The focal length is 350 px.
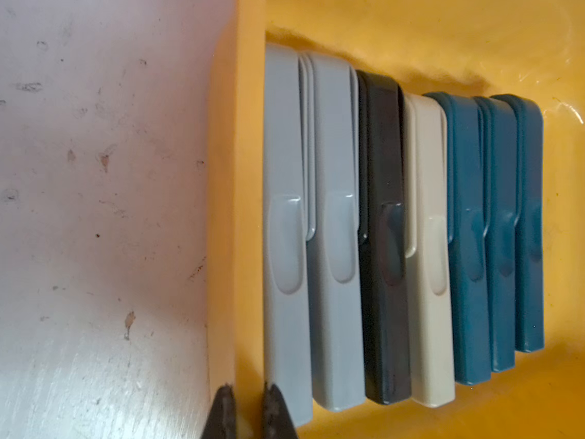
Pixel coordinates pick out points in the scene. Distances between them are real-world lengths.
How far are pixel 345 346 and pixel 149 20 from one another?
146 mm

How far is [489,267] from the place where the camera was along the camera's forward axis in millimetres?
203

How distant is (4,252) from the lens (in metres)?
0.109

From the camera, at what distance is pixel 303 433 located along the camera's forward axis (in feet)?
0.552

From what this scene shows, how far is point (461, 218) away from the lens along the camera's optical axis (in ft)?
0.612

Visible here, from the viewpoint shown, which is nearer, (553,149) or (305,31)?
(305,31)

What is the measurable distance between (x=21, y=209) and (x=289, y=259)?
0.098m

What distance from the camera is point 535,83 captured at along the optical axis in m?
0.251

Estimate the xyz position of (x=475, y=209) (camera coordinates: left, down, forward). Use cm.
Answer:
(-9.1, -0.5, 19.2)

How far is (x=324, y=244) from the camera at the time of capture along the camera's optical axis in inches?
5.35

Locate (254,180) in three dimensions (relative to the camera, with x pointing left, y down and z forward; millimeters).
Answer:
(10, -9, 83)

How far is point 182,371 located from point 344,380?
6.8cm

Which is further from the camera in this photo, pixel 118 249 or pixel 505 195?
pixel 505 195

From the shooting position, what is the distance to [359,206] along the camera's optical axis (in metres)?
0.152

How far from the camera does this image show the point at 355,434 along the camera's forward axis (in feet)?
0.602

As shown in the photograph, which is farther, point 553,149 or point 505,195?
point 553,149

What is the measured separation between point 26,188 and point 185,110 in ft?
0.222

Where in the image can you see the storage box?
[223,176]
